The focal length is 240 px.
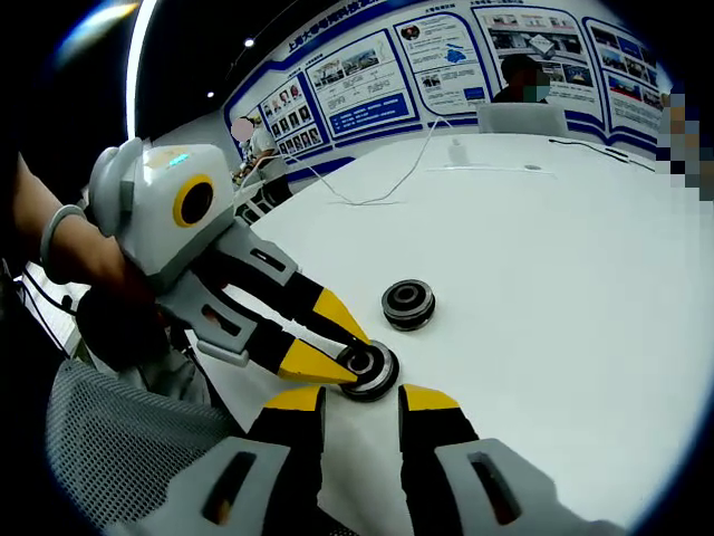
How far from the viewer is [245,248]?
0.471ft

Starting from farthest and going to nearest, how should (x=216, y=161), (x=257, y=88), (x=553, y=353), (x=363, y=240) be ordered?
(x=257, y=88) > (x=363, y=240) > (x=553, y=353) > (x=216, y=161)

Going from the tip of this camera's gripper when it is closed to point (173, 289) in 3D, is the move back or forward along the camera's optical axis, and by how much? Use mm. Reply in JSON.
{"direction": "back", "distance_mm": 21}

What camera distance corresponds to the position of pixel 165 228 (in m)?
0.080

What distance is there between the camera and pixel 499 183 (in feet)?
1.148

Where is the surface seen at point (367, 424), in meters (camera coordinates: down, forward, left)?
(0.096, 0.131, -0.004)

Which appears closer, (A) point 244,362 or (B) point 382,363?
(A) point 244,362

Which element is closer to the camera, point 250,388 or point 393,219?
point 250,388

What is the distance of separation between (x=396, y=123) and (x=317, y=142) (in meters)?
1.150

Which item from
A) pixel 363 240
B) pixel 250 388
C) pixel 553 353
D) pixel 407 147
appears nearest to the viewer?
pixel 553 353

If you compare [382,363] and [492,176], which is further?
[492,176]

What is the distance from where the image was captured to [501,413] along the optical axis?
106 millimetres

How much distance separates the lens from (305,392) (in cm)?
9.4

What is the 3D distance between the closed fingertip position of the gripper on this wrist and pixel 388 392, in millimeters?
31

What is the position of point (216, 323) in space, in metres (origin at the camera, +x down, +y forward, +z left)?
(0.027, 0.116, 0.083)

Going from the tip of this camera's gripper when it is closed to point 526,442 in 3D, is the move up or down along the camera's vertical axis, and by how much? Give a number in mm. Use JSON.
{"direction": "down", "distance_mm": 33}

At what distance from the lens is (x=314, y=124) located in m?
2.490

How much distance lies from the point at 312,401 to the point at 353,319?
73mm

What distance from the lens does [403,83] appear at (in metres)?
1.639

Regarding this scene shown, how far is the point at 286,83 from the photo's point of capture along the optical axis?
2.180 meters

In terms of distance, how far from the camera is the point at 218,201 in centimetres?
11.3

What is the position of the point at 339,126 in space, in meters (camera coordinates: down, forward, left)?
(-1.742, 2.358, 0.252)

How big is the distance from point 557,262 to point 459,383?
16.0cm

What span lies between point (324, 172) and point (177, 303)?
10.584 feet

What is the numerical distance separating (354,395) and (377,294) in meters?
0.110

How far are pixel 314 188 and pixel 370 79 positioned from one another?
1981 mm

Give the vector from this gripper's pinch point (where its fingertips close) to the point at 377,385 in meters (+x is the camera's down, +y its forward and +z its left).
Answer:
(0.006, 0.009, -0.006)
